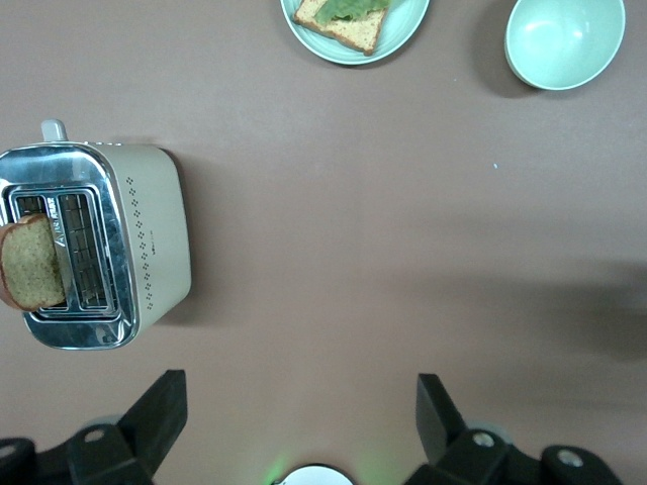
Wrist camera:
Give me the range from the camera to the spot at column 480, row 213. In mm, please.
I'd estimate 578 mm.
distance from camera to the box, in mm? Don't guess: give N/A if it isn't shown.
N/A
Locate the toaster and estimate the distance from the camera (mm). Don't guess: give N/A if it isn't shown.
column 152, row 243, 501 mm
